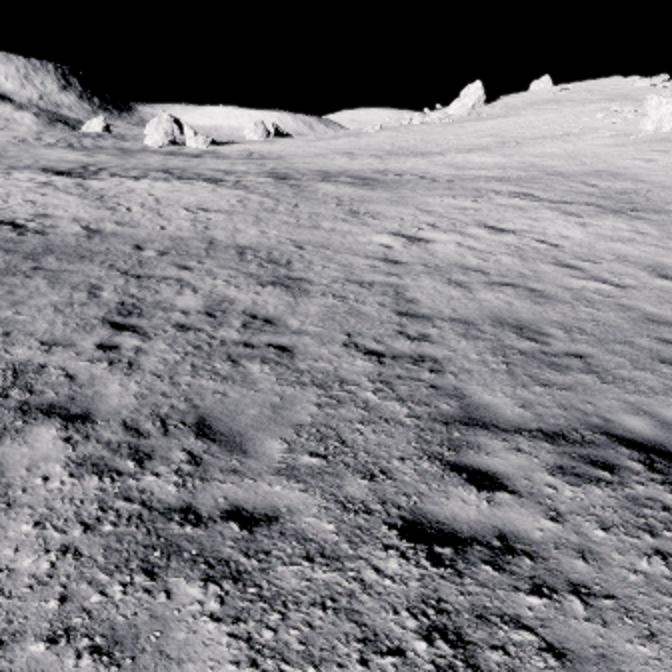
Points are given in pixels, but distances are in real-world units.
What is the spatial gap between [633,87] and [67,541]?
6377 cm

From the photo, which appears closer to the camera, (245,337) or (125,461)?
(125,461)

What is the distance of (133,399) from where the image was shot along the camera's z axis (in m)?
6.74

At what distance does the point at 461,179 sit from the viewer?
31.5 m

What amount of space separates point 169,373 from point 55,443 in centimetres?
193

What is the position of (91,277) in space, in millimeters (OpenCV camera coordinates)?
(-4443, -1052, 12069)

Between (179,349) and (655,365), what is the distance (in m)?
6.38

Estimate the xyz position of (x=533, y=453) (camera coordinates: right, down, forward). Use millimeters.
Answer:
(1866, 1109, 5882)

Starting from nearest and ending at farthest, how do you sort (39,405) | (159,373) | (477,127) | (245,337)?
(39,405), (159,373), (245,337), (477,127)

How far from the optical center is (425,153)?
45665 millimetres

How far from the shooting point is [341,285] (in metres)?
12.2

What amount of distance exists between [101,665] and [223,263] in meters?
10.9

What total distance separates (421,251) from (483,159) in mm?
27608

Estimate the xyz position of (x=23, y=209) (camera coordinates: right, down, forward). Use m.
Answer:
(-9.13, -3.68, 19.61)

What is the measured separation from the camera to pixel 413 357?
8441 mm

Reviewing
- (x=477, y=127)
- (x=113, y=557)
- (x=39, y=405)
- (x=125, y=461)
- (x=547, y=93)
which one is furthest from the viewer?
(x=547, y=93)

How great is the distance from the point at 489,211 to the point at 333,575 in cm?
1933

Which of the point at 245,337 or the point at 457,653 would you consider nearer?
the point at 457,653

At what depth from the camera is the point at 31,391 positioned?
683cm

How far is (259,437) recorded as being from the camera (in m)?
5.99

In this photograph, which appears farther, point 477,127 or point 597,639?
point 477,127

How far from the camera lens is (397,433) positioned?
619 centimetres

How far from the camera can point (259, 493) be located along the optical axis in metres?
5.03
